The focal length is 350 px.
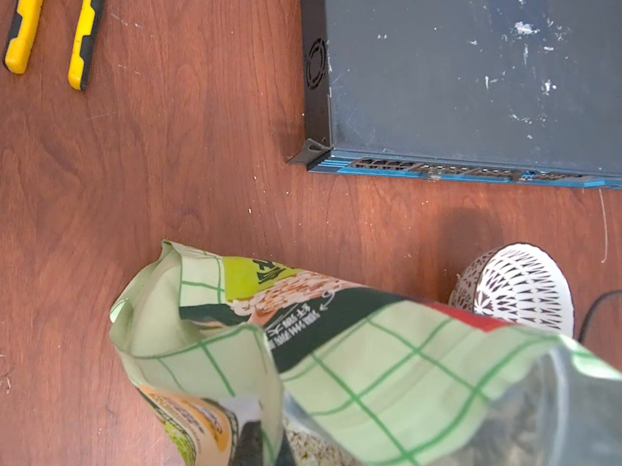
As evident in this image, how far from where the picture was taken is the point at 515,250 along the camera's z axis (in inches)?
13.10

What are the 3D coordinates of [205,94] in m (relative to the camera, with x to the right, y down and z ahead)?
(-0.086, -0.104, 0.276)

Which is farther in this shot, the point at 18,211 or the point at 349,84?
the point at 349,84

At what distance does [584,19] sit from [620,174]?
15.6 centimetres

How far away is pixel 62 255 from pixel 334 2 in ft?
0.886

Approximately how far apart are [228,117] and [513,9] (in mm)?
295

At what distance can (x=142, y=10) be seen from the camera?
0.261 metres

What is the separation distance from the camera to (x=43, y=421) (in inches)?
8.32

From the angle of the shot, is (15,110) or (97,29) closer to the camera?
(15,110)

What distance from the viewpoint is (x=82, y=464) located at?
219 millimetres

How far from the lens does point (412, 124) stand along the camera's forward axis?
304 millimetres

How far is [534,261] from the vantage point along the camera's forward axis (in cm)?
34.2

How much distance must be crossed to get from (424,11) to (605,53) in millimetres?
234

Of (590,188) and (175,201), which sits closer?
(175,201)

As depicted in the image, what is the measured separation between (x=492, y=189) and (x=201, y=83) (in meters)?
0.307

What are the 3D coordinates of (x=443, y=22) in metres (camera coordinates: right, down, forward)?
(0.113, -0.173, 0.329)

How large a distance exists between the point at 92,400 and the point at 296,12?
33.5 centimetres

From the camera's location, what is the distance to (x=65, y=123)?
0.231 meters

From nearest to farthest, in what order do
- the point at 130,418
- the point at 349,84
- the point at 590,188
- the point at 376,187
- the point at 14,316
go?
the point at 14,316 → the point at 130,418 → the point at 349,84 → the point at 376,187 → the point at 590,188

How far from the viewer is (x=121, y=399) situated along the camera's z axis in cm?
23.2

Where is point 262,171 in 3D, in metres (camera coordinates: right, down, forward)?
(-0.042, -0.047, 0.291)

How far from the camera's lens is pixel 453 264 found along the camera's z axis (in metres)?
0.366

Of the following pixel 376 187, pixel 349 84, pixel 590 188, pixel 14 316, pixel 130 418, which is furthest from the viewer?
pixel 590 188
